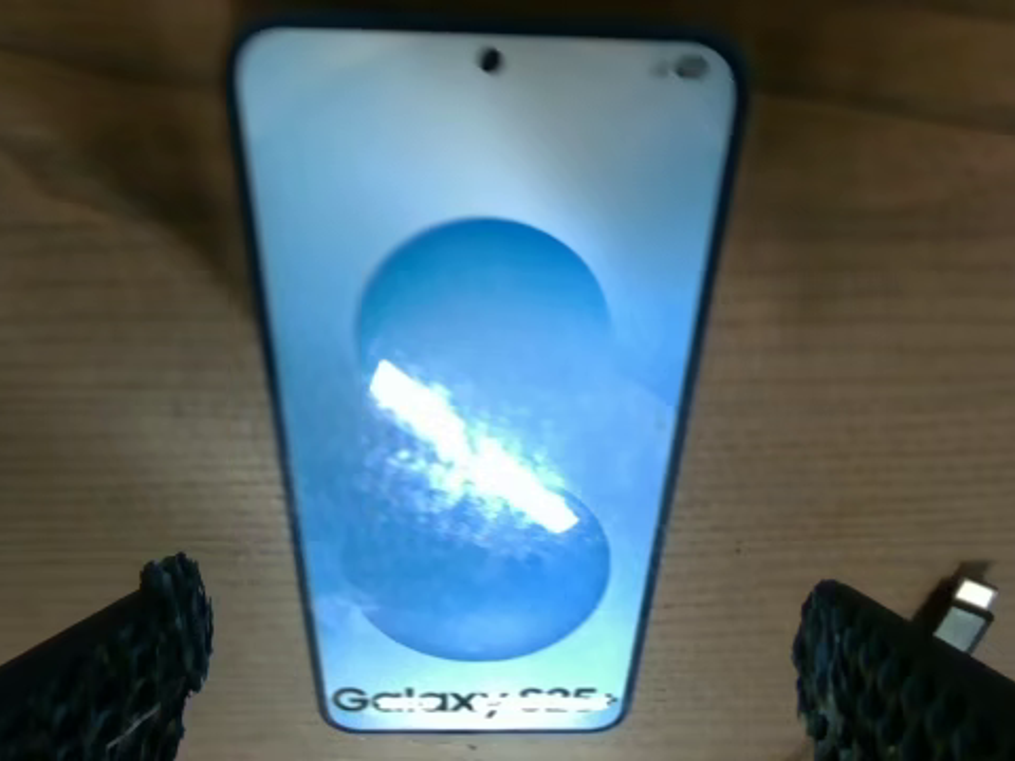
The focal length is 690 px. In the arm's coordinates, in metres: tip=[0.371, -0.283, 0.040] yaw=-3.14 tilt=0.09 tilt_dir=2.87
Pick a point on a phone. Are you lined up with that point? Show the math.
Phone: pixel (485, 161)
Spot straight below the gripper: (479, 471)
Gap right in the picture ≈ 0.001 m
Gap up in the picture ≈ 0.056 m
Picture right, in the arm's axes = (cos(yaw), sin(yaw)) = (cos(-3.14), sin(-3.14)) = (-1.000, -0.002)
Picture up, in the arm's axes = (-sin(yaw), cos(yaw)) = (0.002, -1.000)
Move = gap right × picture right + gap up × picture up = 0.001 × (-1.000, -0.002) + 0.056 × (0.002, -1.000) = (-0.001, -0.056) m
Goal = tip + move = (0.371, -0.283) + (-0.001, -0.056) = (0.370, -0.339) m
Length of the move = √((-0.001)² + (-0.056)²) = 0.056 m
Lined up (within 0.02 m)? 0.056 ≥ 0.02, so no
